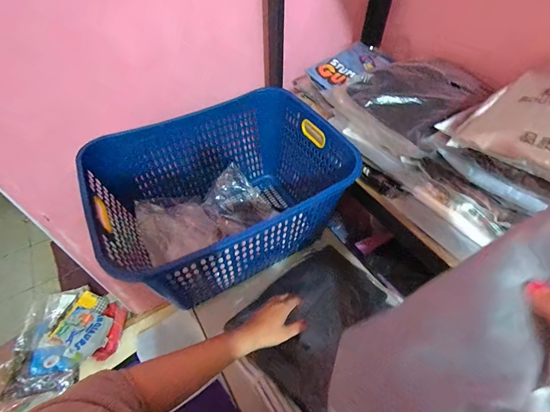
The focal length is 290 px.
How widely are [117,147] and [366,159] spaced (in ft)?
2.005

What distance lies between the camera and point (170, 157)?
803 millimetres

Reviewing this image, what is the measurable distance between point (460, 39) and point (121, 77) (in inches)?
35.89

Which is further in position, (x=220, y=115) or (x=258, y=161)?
(x=258, y=161)

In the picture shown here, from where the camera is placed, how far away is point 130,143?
707 mm

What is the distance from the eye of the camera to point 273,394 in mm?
592

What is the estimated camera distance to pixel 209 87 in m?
0.999

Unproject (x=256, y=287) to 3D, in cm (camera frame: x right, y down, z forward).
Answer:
(-4.9, 21.0, 74.5)

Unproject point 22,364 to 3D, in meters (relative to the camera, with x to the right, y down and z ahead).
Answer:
(-0.992, 0.625, 1.132)

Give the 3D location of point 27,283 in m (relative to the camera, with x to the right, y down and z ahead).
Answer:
(-1.237, 0.387, 1.444)

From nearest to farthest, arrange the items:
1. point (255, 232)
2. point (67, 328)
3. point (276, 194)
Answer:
point (255, 232), point (276, 194), point (67, 328)

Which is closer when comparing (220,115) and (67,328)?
(220,115)

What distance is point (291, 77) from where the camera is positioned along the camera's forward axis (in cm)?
97.0

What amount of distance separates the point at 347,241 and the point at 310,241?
613mm

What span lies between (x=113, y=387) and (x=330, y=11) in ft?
3.428

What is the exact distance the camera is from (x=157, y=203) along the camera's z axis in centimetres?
84.4

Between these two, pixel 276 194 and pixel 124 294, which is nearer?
pixel 276 194

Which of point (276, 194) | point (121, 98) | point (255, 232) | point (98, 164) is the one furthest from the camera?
point (276, 194)

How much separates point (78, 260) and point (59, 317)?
17.93 inches

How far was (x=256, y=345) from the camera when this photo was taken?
49.3 cm

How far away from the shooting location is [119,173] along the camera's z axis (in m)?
0.735

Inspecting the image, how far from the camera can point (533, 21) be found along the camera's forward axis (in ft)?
2.247

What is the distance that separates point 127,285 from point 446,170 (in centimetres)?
124.5
